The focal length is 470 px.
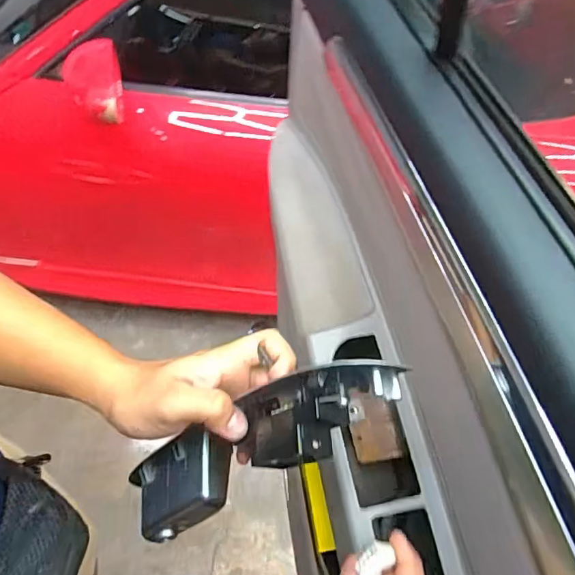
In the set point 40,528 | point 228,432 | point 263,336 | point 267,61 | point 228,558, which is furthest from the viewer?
point 267,61

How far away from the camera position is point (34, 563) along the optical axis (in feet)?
1.349

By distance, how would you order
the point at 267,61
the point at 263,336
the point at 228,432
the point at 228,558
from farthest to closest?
the point at 267,61 → the point at 228,558 → the point at 263,336 → the point at 228,432

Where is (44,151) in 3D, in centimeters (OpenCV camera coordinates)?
(-66.6, -37.3, 127.9)

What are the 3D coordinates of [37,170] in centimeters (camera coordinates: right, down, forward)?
(-70.1, -32.8, 131.1)

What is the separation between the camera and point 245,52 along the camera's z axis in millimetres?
1369

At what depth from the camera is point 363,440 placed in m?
0.439

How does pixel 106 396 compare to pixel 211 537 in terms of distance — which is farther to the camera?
pixel 211 537

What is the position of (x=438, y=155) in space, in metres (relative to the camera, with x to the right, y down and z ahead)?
(0.102, -0.089, 0.311)

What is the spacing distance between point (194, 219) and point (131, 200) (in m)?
0.192

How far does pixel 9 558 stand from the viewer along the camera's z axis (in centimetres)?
40.6

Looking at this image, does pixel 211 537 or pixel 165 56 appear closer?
pixel 211 537

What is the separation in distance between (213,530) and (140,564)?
19.0 centimetres

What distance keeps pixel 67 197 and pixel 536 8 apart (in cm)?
144.7

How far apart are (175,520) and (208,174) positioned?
108.0 centimetres

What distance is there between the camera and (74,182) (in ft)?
4.405

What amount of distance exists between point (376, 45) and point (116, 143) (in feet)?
3.415

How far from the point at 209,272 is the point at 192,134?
43.9cm

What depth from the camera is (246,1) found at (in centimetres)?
138.8

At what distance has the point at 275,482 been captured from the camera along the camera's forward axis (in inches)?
50.76

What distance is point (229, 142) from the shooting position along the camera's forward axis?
4.089ft

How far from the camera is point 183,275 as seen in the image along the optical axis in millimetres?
1496

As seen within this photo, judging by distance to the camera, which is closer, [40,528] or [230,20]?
[40,528]
